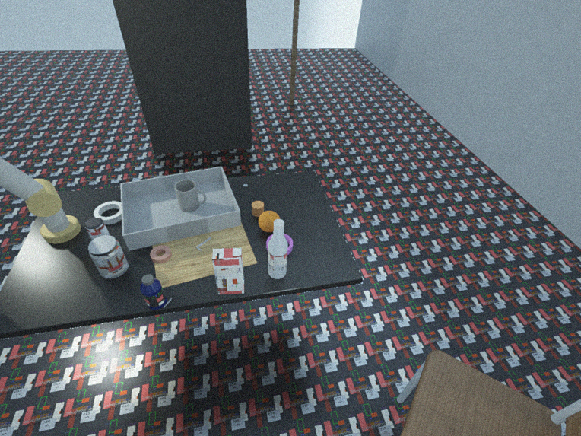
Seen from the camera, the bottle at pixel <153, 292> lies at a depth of 944 mm.
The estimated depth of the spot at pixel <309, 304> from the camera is 1821 mm.
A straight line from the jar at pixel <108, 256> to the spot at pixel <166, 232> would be 211 mm long.
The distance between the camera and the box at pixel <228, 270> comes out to 968 mm.
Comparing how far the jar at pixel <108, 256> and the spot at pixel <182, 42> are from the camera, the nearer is the jar at pixel <108, 256>.
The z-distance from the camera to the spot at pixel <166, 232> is 1167 mm.
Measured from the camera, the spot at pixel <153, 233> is 1148 mm away.
